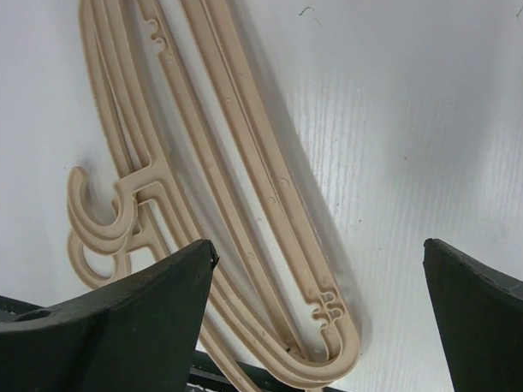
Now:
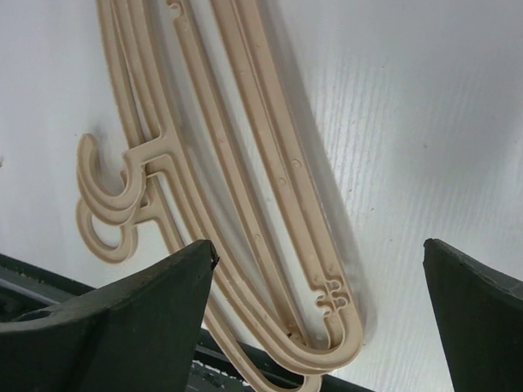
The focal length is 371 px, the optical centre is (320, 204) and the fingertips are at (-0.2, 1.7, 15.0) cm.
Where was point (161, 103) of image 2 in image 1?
[149, 133]
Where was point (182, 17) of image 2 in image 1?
[167, 50]
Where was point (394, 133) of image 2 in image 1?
[375, 146]
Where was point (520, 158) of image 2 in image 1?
[494, 163]
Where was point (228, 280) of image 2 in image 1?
[224, 300]
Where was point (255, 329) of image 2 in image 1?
[253, 347]
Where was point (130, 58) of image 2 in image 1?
[117, 92]
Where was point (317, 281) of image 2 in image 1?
[312, 294]
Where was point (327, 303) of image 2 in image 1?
[323, 315]
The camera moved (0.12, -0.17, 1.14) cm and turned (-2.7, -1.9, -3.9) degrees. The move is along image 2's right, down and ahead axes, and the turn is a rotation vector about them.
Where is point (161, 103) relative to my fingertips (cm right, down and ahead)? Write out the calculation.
In image 1: (149, 133)
Lens distortion: small
Corrected for the turn = (149, 133) rotated by (2.7, 1.9, 3.9) degrees = (168, 105)
Shift in x = 168 - 161 = 7 px, too small to triangulate
Depth ≈ 29.8 cm
Right of the camera ≈ -12.9 cm
Down from the camera ≈ -8.2 cm
Offset = (right, down, depth) - fingertips = (-12.9, -8.2, 29.8) - (-0.2, 1.7, 15.0) = (-12.7, -9.9, 14.8) cm
If I closed now, would that point be between the fingertips? no
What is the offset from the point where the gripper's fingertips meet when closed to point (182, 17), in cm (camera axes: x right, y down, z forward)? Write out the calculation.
In image 1: (167, 50)
Lens distortion: small
Corrected for the turn = (167, 50) rotated by (2.7, 1.9, 3.9) degrees = (190, 21)
Shift in x = 190 - 182 = 8 px, too small to triangulate
Depth ≈ 27.1 cm
Right of the camera ≈ -10.2 cm
Down from the camera ≈ -13.8 cm
Offset = (right, down, depth) - fingertips = (-10.2, -13.8, 27.1) - (-0.2, 1.7, 15.0) = (-10.0, -15.5, 12.1) cm
If I closed now, would that point be between the fingertips? no
